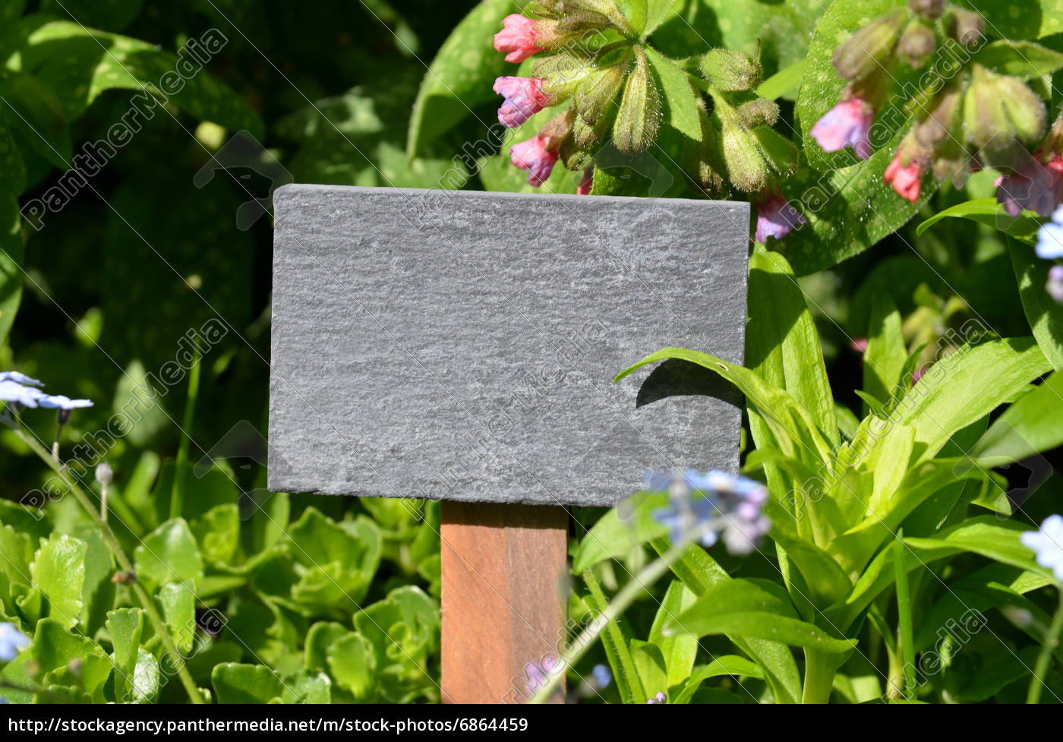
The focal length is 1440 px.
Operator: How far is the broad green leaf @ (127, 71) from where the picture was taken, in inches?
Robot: 14.6 in
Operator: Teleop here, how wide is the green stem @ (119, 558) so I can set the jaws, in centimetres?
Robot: 0.2 cm
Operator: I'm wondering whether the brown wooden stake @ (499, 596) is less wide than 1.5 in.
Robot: yes
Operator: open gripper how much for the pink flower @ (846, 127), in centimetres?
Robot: 1.2 cm
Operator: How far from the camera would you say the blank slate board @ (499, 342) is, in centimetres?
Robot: 29.8 cm
